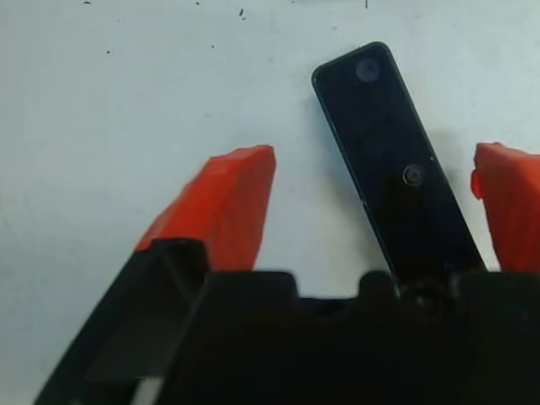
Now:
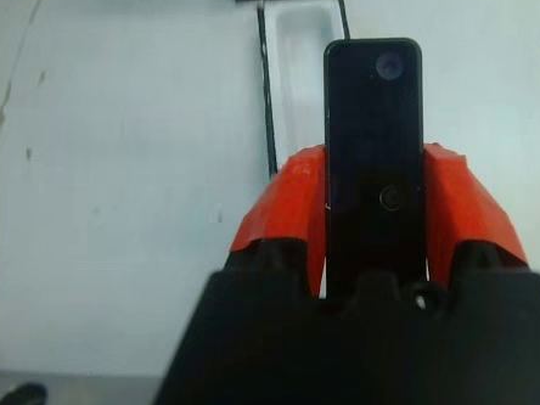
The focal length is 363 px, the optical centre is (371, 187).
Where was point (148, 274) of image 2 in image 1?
[155, 78]
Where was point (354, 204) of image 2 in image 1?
moved
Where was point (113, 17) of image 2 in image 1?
out of view
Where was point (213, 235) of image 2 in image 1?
[234, 31]
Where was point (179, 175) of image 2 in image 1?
out of view
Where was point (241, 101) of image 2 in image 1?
out of view
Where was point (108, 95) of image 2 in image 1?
out of view
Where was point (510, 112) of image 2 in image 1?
out of view
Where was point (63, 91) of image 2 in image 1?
out of view
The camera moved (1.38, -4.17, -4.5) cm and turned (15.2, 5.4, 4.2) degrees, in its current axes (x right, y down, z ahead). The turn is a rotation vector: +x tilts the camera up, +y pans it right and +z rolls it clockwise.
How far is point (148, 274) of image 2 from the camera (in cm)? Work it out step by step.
In image 1: (155, 78)
Lens distortion: small
Corrected for the turn = (155, 78) rotated by (-15.2, -5.4, -4.2) degrees = (111, 191)
Disparity in y = 191 - 274 = -83 px
Pixels from centre = 191 - 187 = 4 px
Depth = (focal length · move down - pixels from centre · move ahead) / disparity = (363 · (-4.17) - 4 · (-4.5)) / (-83) = (-1513.71 - (-18)) / (-83) = -1495.71 / (-83) = 18.0 cm
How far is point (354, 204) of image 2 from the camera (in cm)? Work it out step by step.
In image 1: it moved, so can't triangulate
Depth by eye ≈ 11.1 cm
